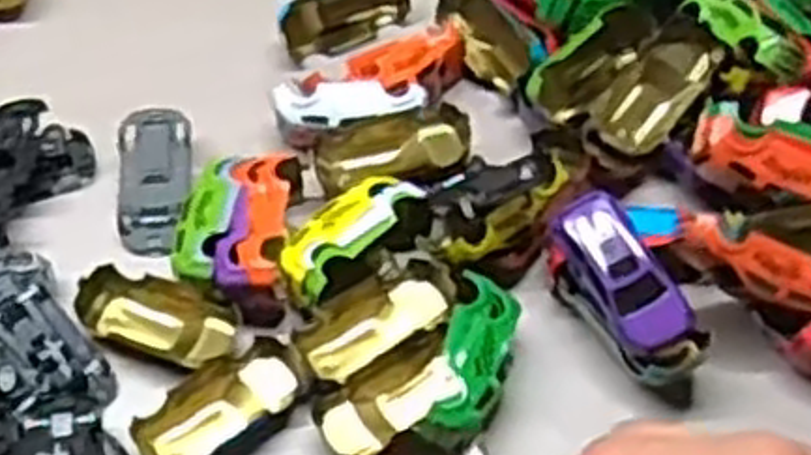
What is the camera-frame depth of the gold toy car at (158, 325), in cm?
47.6
